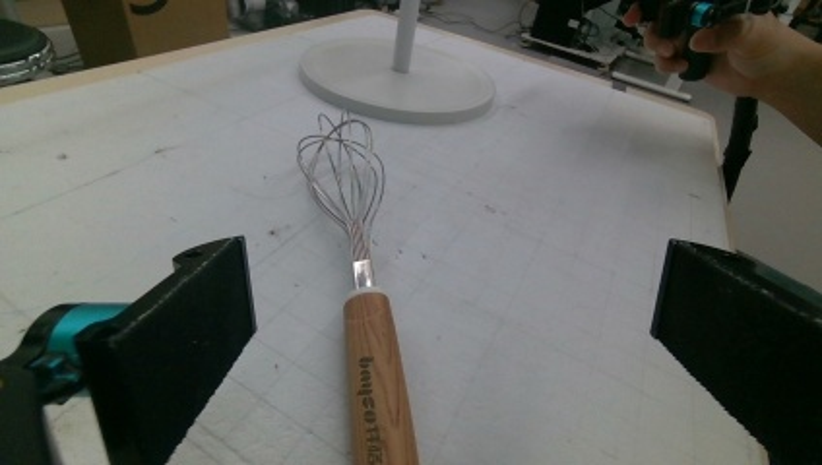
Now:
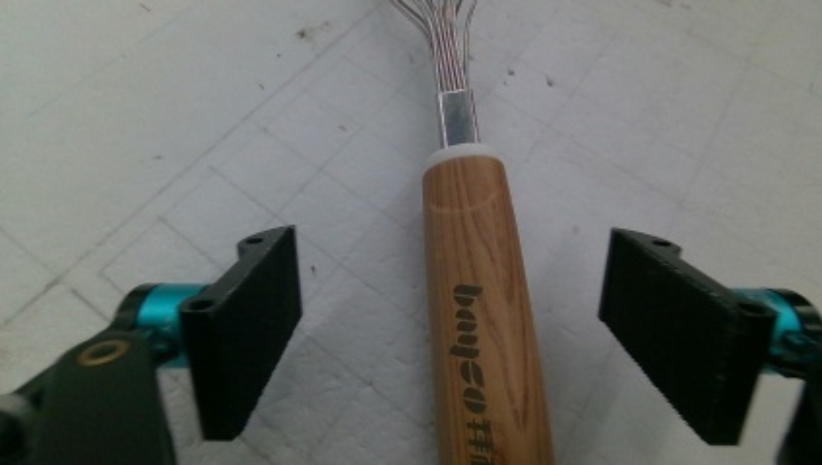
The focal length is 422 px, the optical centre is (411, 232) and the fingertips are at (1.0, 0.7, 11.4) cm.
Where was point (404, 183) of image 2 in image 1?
[333, 315]
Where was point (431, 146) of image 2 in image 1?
[350, 293]
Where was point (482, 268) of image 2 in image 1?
[374, 347]
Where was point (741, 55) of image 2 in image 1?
[536, 238]
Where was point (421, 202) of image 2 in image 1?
[344, 325]
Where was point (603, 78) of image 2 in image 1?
[456, 253]
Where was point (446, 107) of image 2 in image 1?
[357, 269]
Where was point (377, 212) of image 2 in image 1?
[316, 332]
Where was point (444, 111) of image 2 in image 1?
[356, 271]
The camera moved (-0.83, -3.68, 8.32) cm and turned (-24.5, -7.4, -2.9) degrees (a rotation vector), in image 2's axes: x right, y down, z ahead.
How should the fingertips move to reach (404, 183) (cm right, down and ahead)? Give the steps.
Same point in image 1: (333, 315)
Lens distortion: small
Without the rotation = (333, 315) rotated by (24.5, 7.4, 2.9) degrees = (389, 129)
Disparity in y = 129 - 183 = -54 px
Pixels from centre = 129 - 232 = -103 px
Depth = (focal length · move down - pixels from centre · move ahead) / disparity = (422 · (-3.68) - (-103) · 8.32) / (-54) = (-1552.96 - (-856.96)) / (-54) = -696 / (-54) = 12.9 cm
Right of the camera = (x - centre x) · depth / focal length = (404 - 411) · 12.9 / 422 = -0.2 cm
Down from the camera = (y - centre y) · depth / focal length = (183 - 232) · 12.9 / 422 = -1.5 cm
Offset = (right, down, depth) - fingertips = (-0.2, -1.5, 12.9) - (1.0, 0.7, 11.4) = (-1.2, -2.2, 1.5) cm
If I closed now, would that point be between the fingertips? no
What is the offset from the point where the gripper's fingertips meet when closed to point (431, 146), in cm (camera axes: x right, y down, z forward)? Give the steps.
Same point in image 1: (350, 293)
Lens distortion: small
Without the rotation = (350, 293) rotated by (24.5, 7.4, 2.9) degrees = (406, 107)
Disparity in y = 107 - 146 = -39 px
Pixels from centre = 107 - 232 = -125 px
Depth = (focal length · move down - pixels from centre · move ahead) / disparity = (422 · (-3.68) - (-125) · 8.32) / (-39) = (-1552.96 - (-1040)) / (-39) = -512.96 / (-39) = 13.2 cm
Right of the camera = (x - centre x) · depth / focal length = (431 - 411) · 13.2 / 422 = 0.6 cm
Down from the camera = (y - centre y) · depth / focal length = (146 - 232) · 13.2 / 422 = -2.7 cm
Offset = (right, down, depth) - fingertips = (0.6, -2.7, 13.2) - (1.0, 0.7, 11.4) = (-0.4, -3.4, 1.8) cm
If I closed now, would that point be between the fingertips? no
